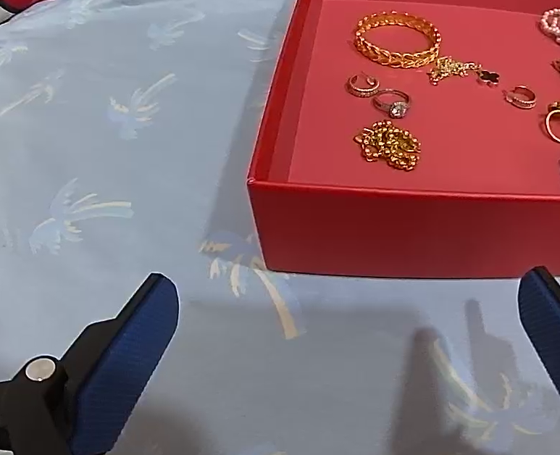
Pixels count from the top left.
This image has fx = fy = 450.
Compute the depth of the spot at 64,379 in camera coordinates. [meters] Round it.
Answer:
0.07 meters
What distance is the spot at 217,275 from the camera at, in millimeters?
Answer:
169 millimeters
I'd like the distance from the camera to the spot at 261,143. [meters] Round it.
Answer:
0.14 meters
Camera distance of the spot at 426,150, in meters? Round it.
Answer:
0.20 meters
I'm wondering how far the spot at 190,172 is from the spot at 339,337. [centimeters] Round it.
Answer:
10 centimeters
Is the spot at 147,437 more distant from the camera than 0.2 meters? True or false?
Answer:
false
